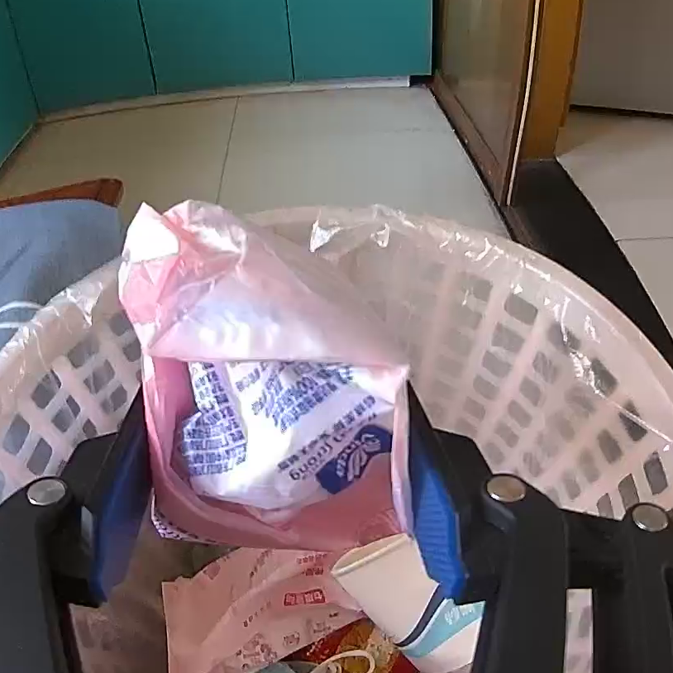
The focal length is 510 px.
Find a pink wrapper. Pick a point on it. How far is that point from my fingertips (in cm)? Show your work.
Where the fingertips would meet: pixel (284, 404), depth ≈ 12.9 cm
Pink wrapper: pixel (207, 284), depth ≈ 9.2 cm
Ahead = object depth − fingertip depth = 9.2 − 12.9 = -3.7 cm
Right of the fingertips ≈ -1.5 cm
Down from the fingertips ≈ -3.3 cm
Total distance = √(ahead² + right² + down²) = √((-3.7)² + (-1.5)² + (-3.3)²) = 5.2 cm
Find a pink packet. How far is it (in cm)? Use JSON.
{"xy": [253, 606], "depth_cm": 21.7}
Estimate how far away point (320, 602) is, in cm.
22.7
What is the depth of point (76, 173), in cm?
126.5
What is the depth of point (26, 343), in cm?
18.8
